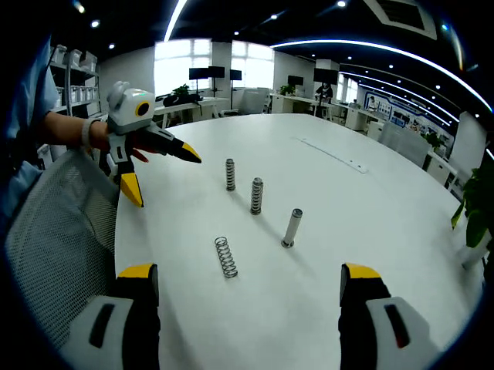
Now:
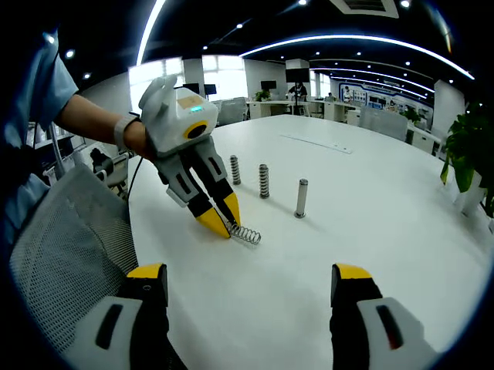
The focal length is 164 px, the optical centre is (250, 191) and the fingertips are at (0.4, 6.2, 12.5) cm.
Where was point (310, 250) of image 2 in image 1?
[287, 291]
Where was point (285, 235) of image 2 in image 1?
[267, 267]
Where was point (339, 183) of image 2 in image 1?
[343, 209]
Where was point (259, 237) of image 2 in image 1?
[236, 272]
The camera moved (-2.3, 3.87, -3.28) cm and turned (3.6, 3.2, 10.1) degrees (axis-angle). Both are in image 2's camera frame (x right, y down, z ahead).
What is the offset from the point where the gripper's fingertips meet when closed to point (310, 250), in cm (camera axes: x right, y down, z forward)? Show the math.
Match in image 1: (287, 291)
Lens distortion: too large to triangulate
Depth by eye ≈ 18.3 cm
Right of the camera ≈ 7.5 cm
Down from the camera ≈ 7.4 cm
Offset = (right, down, depth) − fingertips = (7.5, 7.4, 18.3) − (0.4, 6.2, 12.5) = (7.1, 1.2, 5.8) cm
Would the fingertips close on that exact spot? no
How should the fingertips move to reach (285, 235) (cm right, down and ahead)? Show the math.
Match in image 1: (267, 267)
Lens distortion: too large to triangulate
Depth by eye ≈ 21.0 cm
Right of the camera ≈ 4.8 cm
Down from the camera ≈ 5.9 cm
Offset = (right, down, depth) − fingertips = (4.8, 5.9, 21.0) − (0.4, 6.2, 12.5) = (4.4, -0.3, 8.5) cm
Would the fingertips close on that exact spot? no
